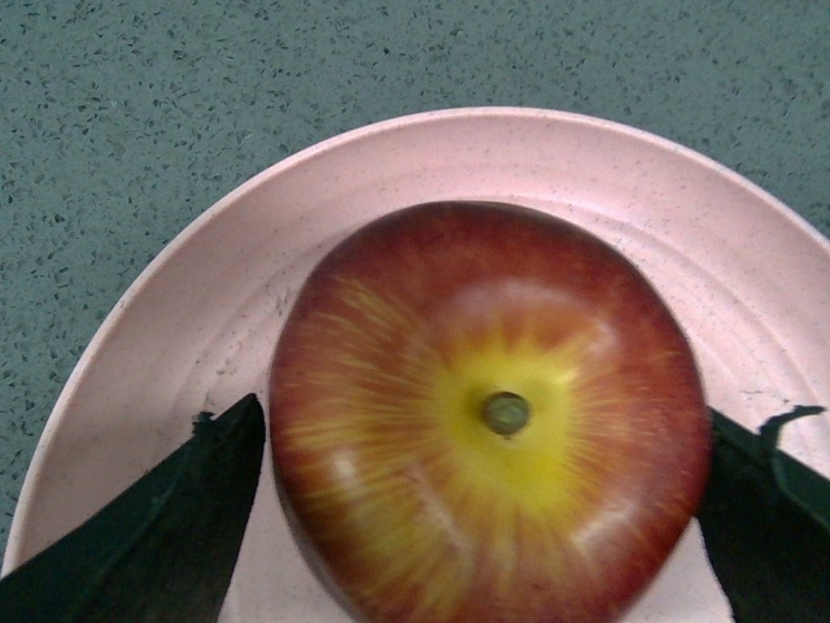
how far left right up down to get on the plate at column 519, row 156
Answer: right by 1.8 cm, up by 3.5 cm
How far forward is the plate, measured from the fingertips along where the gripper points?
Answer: 6.5 cm
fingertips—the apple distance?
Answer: 3.3 cm
